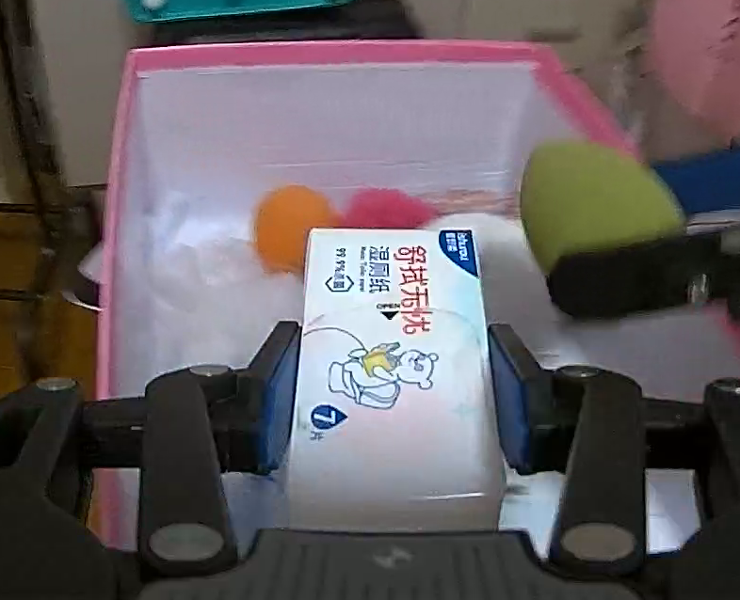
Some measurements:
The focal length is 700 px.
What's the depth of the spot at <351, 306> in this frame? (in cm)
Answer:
The camera is 15.7cm from the spot at <351, 306>.
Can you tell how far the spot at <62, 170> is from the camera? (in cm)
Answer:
That's 112.8cm.
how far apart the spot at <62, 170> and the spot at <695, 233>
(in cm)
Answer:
Approximately 117.7cm.
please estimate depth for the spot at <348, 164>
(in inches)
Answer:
Estimated at 13.9in.
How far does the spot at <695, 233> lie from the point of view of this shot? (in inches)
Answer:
The camera is 5.5in from the spot at <695, 233>.
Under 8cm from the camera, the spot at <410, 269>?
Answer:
No
